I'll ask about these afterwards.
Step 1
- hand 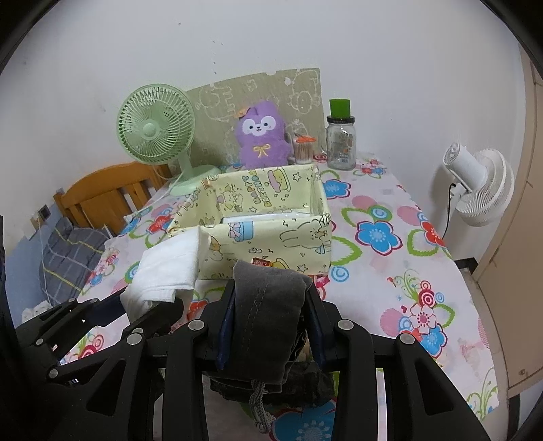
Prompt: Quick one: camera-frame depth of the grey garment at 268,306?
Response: 0.092 meters, roughly.

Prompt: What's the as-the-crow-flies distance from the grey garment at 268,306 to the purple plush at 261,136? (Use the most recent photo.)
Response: Approximately 0.494 meters.

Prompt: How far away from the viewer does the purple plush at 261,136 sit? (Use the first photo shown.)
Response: I'd say 0.498 meters.

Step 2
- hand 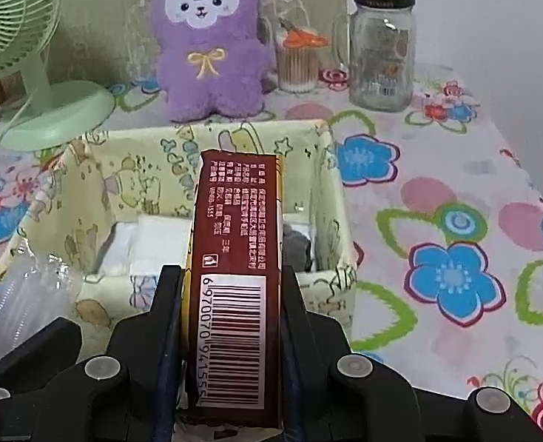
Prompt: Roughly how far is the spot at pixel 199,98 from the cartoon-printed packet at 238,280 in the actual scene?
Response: About 0.442 meters apart.

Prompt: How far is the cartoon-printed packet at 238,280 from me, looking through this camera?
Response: I'd say 0.101 meters.

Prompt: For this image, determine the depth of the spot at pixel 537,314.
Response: I'd estimate 0.293 meters.

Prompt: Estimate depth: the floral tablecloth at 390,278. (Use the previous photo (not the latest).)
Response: About 0.242 meters from the camera.

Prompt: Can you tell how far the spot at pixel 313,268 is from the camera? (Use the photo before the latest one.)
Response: About 0.254 meters.

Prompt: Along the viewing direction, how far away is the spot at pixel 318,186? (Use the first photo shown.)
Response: 0.266 meters from the camera.

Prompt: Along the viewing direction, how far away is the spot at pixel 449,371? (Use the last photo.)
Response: Approximately 0.270 meters.

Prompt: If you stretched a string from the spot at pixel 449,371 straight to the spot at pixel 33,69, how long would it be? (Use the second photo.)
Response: Straight line: 0.556 meters.

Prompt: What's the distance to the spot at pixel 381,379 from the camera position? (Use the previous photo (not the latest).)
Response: That's 0.149 meters.

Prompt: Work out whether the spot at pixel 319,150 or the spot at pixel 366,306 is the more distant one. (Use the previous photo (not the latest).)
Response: It's the spot at pixel 319,150.

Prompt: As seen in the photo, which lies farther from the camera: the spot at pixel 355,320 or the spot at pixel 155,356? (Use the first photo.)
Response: The spot at pixel 355,320 is further away.

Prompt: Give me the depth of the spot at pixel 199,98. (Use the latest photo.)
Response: The depth is 0.509 meters.

